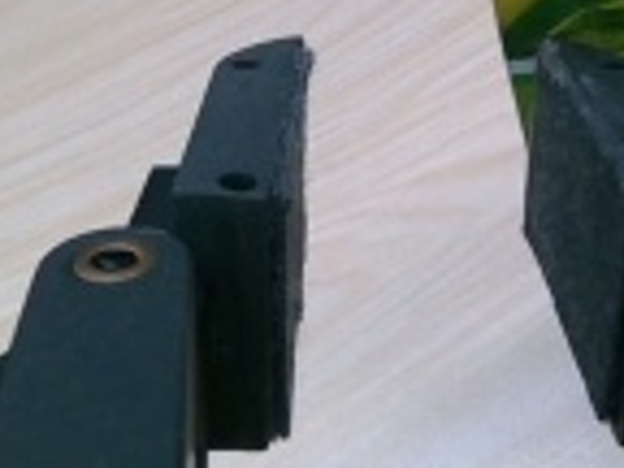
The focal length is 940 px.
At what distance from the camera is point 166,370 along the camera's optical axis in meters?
0.062

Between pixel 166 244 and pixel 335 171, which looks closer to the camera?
pixel 166 244

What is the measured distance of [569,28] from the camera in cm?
10.7

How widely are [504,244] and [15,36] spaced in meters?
0.264

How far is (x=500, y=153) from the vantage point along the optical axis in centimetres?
30.2

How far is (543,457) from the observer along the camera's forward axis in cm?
23.1

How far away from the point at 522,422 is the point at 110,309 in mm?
187

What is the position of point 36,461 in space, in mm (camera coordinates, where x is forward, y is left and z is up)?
(55, 15, -13)

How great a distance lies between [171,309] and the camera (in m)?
0.068

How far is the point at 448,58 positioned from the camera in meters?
0.342

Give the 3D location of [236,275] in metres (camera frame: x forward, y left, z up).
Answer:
(0.080, 0.006, -0.003)

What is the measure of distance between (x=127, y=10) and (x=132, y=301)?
37.4 cm

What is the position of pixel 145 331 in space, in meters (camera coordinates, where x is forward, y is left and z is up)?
(0.066, 0.011, -0.006)

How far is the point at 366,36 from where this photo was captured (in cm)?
36.2

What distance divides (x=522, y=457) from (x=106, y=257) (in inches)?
7.07

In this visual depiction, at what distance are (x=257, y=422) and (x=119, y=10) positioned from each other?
0.366 meters

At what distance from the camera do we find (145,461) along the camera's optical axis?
55mm

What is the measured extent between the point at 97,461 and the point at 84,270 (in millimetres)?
20

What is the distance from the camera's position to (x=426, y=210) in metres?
0.294
